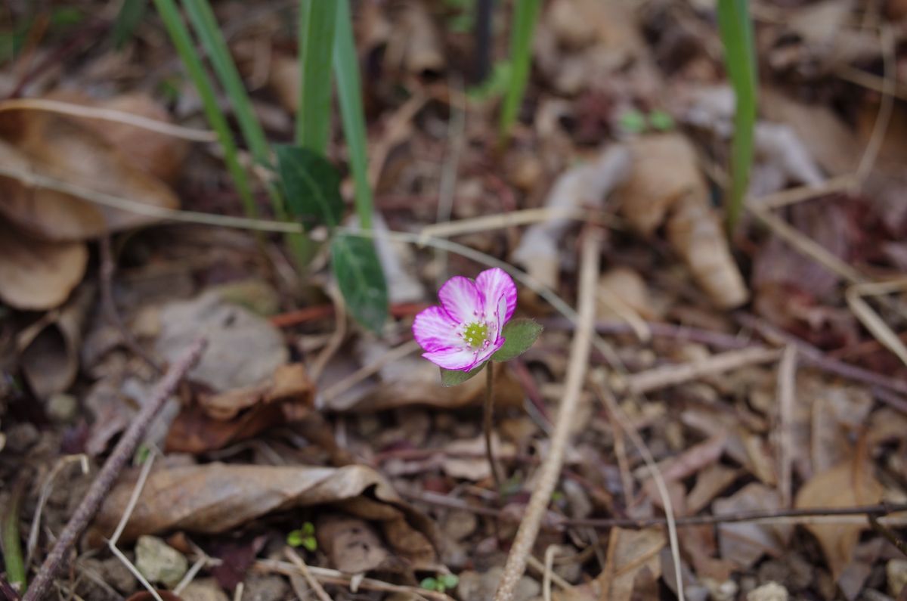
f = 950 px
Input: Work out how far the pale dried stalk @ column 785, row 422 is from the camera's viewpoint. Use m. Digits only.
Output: 0.200
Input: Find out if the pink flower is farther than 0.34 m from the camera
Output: no
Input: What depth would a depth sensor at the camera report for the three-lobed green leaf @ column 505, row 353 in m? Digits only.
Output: 0.146
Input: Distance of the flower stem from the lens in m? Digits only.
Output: 0.163
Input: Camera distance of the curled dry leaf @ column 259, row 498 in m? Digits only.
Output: 0.169
